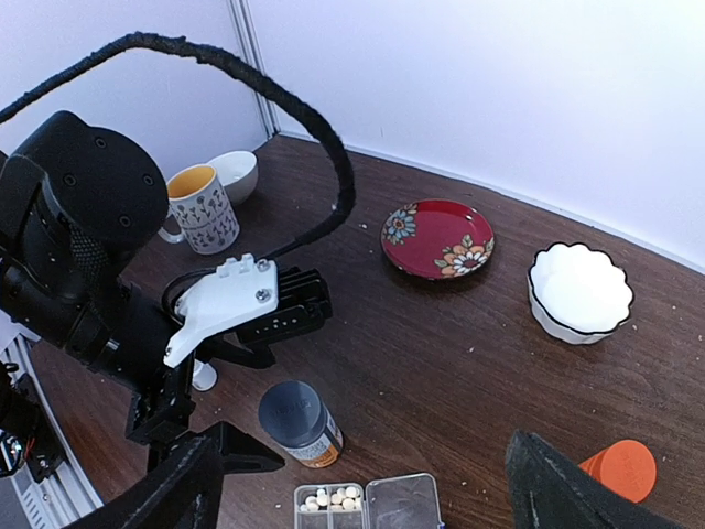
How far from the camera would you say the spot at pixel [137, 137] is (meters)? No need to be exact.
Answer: around 0.60 meters
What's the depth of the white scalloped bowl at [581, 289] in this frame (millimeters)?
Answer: around 421 millimeters
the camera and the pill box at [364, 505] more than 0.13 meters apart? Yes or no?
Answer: yes
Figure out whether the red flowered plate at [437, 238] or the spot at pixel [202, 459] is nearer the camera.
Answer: the spot at pixel [202, 459]
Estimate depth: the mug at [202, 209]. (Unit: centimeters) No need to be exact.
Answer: around 50 centimeters
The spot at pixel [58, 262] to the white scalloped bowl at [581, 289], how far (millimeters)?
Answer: around 509 millimeters
